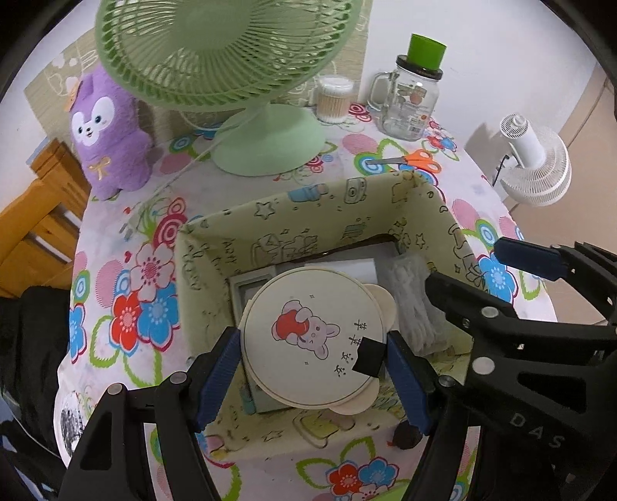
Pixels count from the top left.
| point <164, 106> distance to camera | 0.156 m |
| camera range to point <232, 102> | 0.177 m |
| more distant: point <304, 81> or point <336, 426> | Point <304, 81> |
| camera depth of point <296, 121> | 0.310 m |
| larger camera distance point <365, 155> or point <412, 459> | Point <365, 155> |
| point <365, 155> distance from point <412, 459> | 0.391 m |
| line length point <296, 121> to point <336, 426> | 0.373 m |
